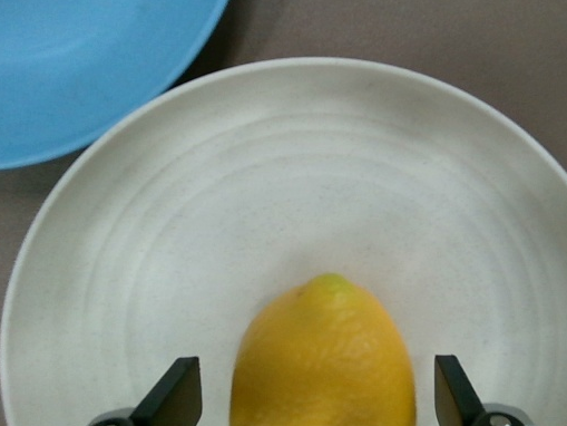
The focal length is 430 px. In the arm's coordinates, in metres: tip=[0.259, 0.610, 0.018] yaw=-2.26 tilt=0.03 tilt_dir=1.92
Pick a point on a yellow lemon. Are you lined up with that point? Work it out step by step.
Yellow lemon: pixel (324, 381)
Where the gripper would land: (317, 366)
Gap right in the image ≈ 0.005 m
Gap up in the image ≈ 0.014 m, ignoring height (the point only appears below the landing spot because of the viewpoint)
Image right, in the arm's axes = (cos(yaw), sin(yaw)) = (cos(-2.26), sin(-2.26)) = (-0.636, -0.772)
Image up, in the arm's axes = (-sin(yaw), cos(yaw)) = (0.772, -0.636)
Move = gap right × image right + gap up × image up = 0.005 × (-0.636, -0.772) + 0.014 × (0.772, -0.636) = (0.008, -0.013) m
Goal = tip + move = (0.259, 0.610) + (0.008, -0.013) = (0.267, 0.597) m
Length of the move = √(0.008² + (-0.013)²) = 0.015 m
Lined up (within 0.02 m)? 0.015 < 0.02, so yes
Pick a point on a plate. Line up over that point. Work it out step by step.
Plate: pixel (432, 184)
Where the gripper would land: (317, 366)
Gap right in the image ≈ 0.045 m
Gap up in the image ≈ 0.068 m
Image right, in the arm's axes = (cos(yaw), sin(yaw)) = (cos(-2.26), sin(-2.26)) = (-0.636, -0.772)
Image up, in the arm's axes = (-sin(yaw), cos(yaw)) = (0.772, -0.636)
Move = gap right × image right + gap up × image up = 0.045 × (-0.636, -0.772) + 0.068 × (0.772, -0.636) = (0.024, -0.078) m
Goal = tip + move = (0.259, 0.610) + (0.024, -0.078) = (0.283, 0.532) m
Length of the move = √(0.024² + (-0.078)²) = 0.082 m
Lined up to begin with (within 0.02 m)? 0.082 ≥ 0.02, so no
